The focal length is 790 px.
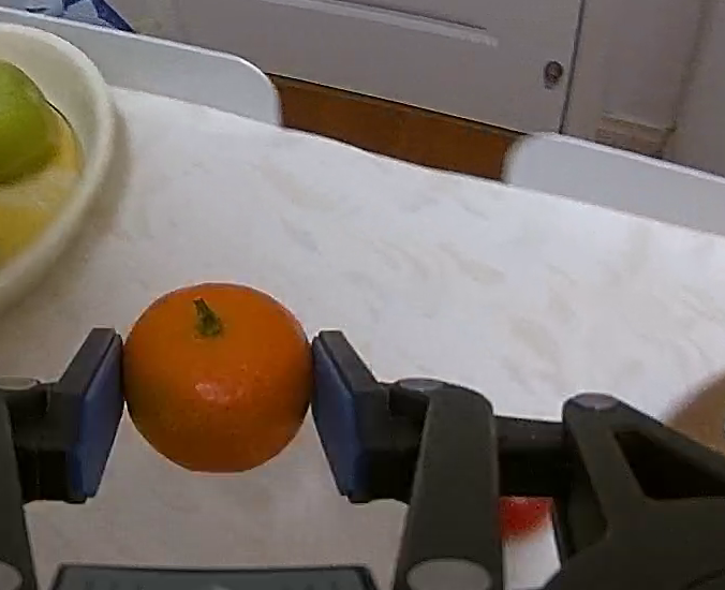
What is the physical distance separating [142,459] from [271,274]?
0.291 ft

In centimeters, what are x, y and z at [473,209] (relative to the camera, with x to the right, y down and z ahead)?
(4.6, -3.4, 32.4)

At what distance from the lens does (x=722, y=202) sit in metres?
0.291

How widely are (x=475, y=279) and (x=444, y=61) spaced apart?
3.763 feet

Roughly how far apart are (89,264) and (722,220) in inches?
10.03

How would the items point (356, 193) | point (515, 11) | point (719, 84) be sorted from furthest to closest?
point (515, 11) > point (719, 84) > point (356, 193)

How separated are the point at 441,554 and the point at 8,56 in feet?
1.214

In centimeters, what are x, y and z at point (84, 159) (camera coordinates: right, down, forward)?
(-12.1, -5.8, 33.0)

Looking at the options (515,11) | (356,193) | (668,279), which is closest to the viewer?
(668,279)

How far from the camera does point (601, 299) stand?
0.979ft

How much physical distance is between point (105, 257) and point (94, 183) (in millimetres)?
34

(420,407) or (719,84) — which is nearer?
(420,407)

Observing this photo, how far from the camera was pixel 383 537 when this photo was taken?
246 millimetres

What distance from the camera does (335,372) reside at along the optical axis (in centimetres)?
12.1

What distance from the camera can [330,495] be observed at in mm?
254

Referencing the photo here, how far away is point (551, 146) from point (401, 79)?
1.186m

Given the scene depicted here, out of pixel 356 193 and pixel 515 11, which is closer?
pixel 356 193

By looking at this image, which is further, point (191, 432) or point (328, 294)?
point (328, 294)

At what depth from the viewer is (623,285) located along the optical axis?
30.1 centimetres

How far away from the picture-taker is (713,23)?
3.280ft

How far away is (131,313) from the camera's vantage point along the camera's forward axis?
11.57 inches

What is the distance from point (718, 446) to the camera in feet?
0.734

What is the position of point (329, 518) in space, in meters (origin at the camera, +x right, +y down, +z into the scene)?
(-0.008, 0.072, 0.250)
